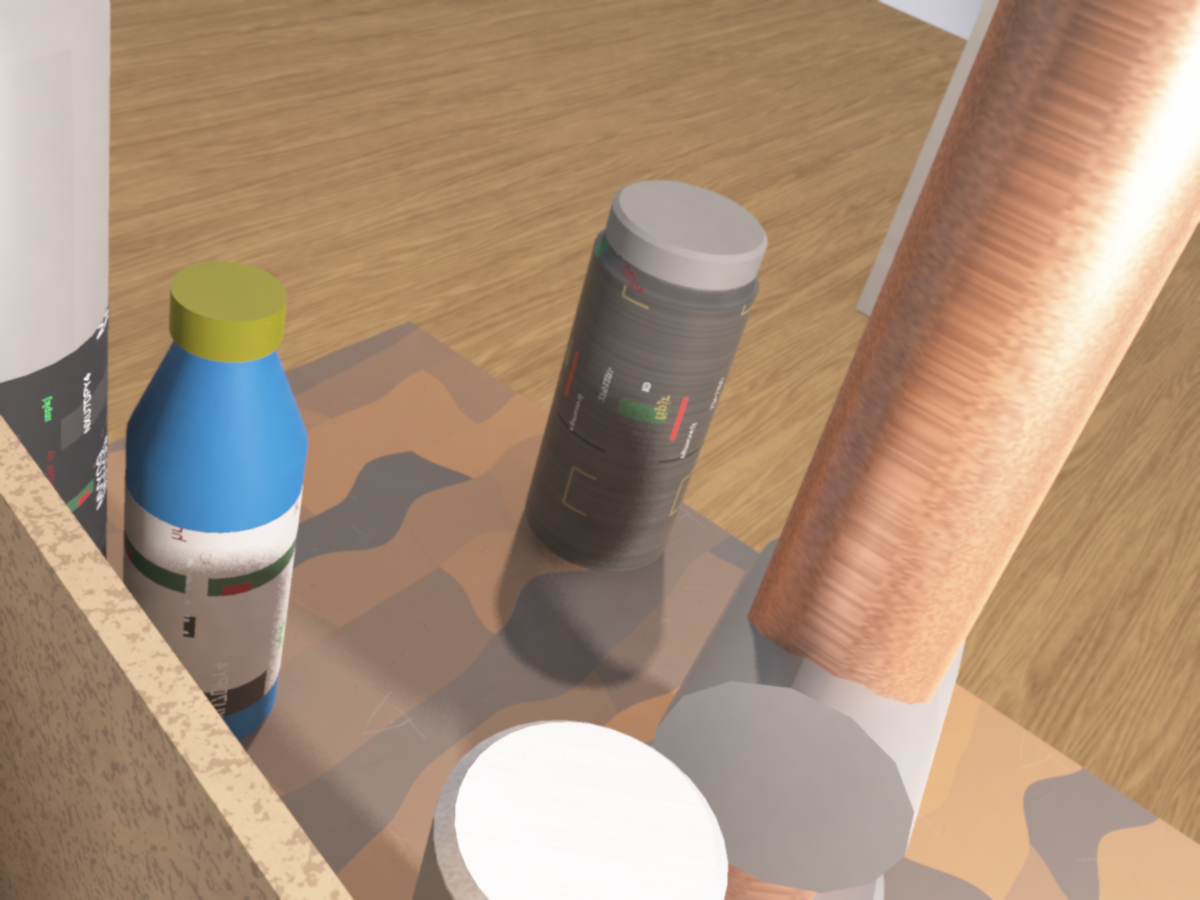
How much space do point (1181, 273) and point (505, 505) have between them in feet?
10.069

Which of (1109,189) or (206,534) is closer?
(1109,189)

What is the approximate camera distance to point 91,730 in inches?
9.49

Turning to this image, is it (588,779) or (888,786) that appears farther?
(888,786)

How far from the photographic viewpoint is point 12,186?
0.267 meters

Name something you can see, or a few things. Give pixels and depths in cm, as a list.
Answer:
- bottle [218, 488]: 34.5 cm

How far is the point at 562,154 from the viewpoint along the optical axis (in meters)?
2.848

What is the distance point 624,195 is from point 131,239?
6.201 feet

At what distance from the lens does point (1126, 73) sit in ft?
0.731

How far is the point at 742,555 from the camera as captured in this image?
557 millimetres

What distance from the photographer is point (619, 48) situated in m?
3.508

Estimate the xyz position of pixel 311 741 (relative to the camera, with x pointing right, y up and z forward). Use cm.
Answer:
(-9.7, -9.8, 42.3)

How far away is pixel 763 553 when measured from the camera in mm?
377

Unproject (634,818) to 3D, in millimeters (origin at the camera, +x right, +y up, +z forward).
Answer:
(8, -82, 278)

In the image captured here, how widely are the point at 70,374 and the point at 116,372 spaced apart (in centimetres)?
165.0

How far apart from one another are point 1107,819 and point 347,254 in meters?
1.971

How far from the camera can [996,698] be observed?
1745 mm

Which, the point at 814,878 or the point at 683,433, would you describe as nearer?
the point at 814,878
